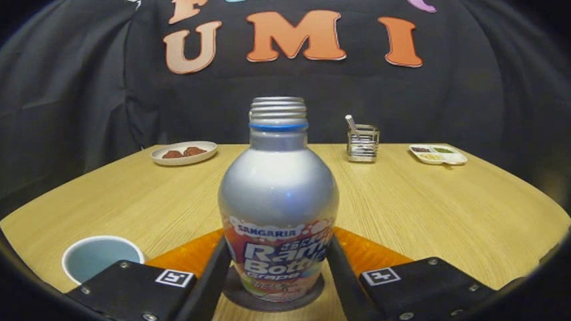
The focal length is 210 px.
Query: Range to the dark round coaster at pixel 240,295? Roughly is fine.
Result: around 149 millimeters
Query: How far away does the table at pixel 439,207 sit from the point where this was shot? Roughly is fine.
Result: around 290 millimeters
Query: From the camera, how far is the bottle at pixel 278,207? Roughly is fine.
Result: around 94 millimeters
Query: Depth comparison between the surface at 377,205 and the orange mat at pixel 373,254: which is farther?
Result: the surface at 377,205
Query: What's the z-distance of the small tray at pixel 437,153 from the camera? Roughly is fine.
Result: around 536 millimeters
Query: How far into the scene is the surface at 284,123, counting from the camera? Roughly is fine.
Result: around 97 millimeters
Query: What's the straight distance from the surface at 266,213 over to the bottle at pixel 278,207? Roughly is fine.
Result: around 7 millimeters
